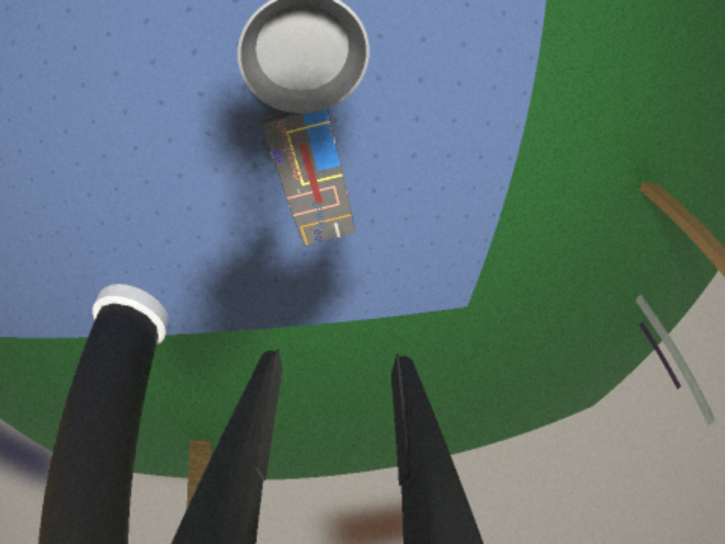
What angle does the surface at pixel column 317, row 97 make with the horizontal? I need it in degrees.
Approx. 84°
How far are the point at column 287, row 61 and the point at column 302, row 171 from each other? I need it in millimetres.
Approx. 77 mm
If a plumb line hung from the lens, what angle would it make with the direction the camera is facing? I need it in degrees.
Approx. 45°
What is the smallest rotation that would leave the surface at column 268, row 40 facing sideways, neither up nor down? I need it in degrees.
Approx. 89°
